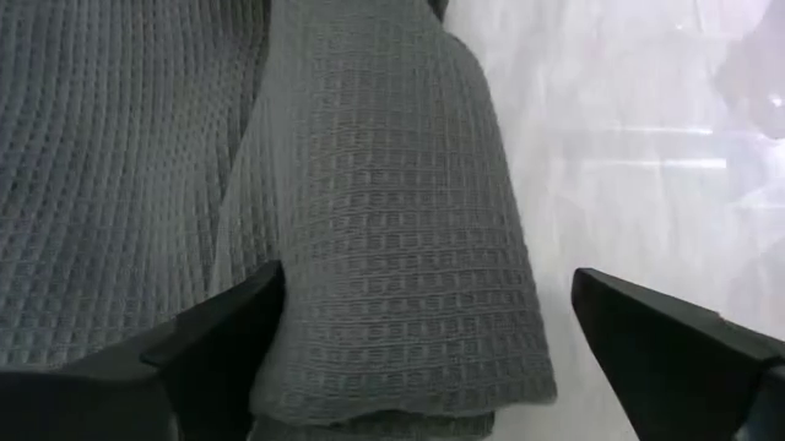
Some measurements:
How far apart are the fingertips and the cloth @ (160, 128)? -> That's about 11.9 cm.
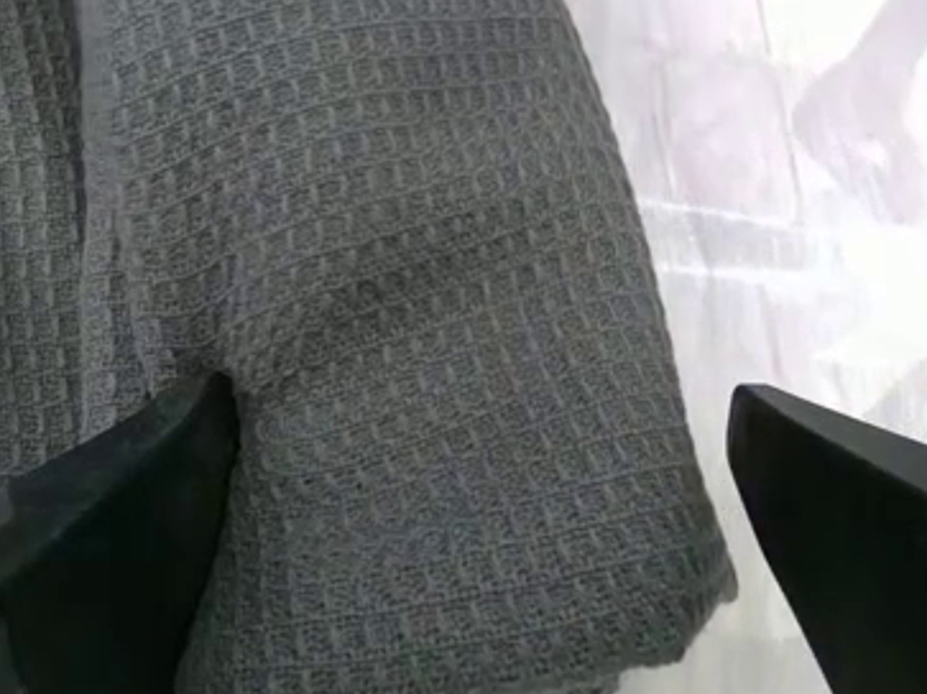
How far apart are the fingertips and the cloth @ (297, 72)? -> That's about 5.4 cm.
